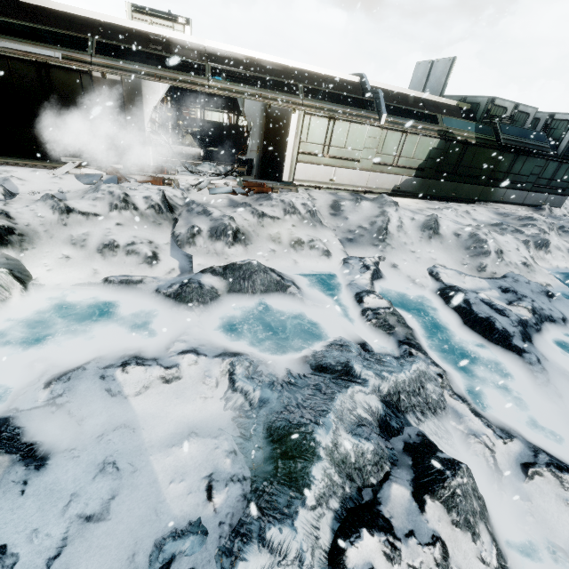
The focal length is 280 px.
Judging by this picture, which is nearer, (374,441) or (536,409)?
(374,441)

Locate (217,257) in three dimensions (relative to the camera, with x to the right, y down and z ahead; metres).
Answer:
(-1.79, -0.72, 7.57)

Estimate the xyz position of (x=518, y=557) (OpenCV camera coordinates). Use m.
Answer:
(2.69, 3.14, 3.27)

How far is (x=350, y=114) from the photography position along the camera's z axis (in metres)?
11.9

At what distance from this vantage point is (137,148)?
9.94 m

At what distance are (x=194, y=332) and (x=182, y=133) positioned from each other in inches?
588

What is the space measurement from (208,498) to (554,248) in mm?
16383

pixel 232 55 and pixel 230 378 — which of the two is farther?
pixel 232 55

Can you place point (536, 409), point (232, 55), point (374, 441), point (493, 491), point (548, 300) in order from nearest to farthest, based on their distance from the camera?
point (374, 441)
point (493, 491)
point (536, 409)
point (548, 300)
point (232, 55)

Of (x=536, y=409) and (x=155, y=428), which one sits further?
(x=536, y=409)

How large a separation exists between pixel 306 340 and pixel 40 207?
6.84 m

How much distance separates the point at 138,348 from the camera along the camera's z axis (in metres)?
4.82

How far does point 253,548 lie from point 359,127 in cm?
1337

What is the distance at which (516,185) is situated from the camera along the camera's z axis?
16.0 metres

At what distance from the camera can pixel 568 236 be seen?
14242mm

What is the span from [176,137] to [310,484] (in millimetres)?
19606

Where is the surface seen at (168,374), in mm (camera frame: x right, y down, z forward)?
(-1746, 1358, 4281)

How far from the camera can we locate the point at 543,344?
6797 mm

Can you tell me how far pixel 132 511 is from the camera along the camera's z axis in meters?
2.90

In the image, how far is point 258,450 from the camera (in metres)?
3.53

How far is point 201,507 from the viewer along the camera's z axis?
2967 mm

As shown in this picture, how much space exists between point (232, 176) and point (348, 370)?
957 cm

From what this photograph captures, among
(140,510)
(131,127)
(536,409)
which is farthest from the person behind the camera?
(131,127)
